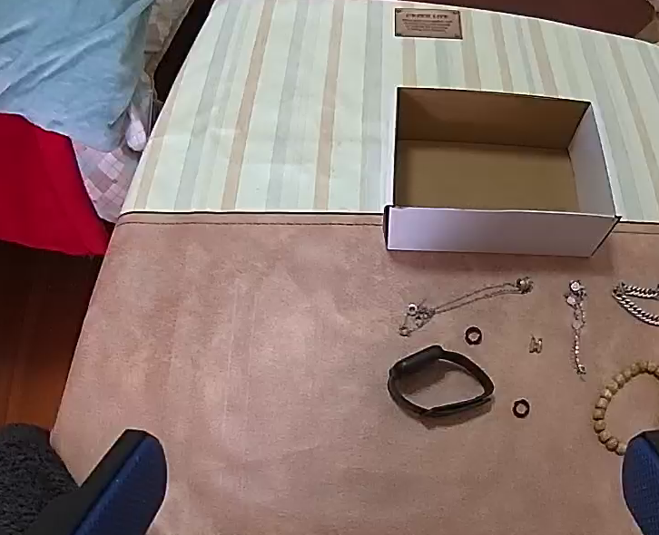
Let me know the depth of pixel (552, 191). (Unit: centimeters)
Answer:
47.1 cm.
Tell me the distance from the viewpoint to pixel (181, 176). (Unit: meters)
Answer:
0.505 m.
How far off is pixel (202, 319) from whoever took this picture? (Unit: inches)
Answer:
17.5 in.
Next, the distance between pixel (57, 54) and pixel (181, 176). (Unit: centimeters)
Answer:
18.5 cm.
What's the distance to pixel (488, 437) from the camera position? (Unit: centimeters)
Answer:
38.8 cm.
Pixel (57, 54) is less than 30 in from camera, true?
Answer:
Yes.
